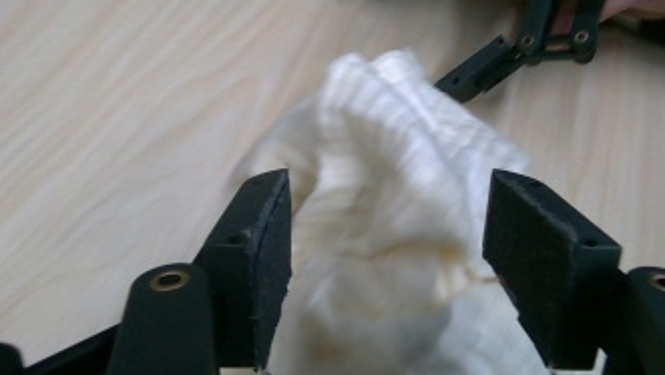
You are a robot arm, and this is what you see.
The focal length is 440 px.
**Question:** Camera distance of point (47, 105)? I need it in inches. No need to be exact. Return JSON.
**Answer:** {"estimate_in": 8}

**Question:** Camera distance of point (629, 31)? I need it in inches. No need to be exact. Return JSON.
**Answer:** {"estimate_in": 12}

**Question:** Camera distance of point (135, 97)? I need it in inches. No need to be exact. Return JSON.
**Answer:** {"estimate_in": 8}

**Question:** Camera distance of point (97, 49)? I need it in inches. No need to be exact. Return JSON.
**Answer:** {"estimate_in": 8}

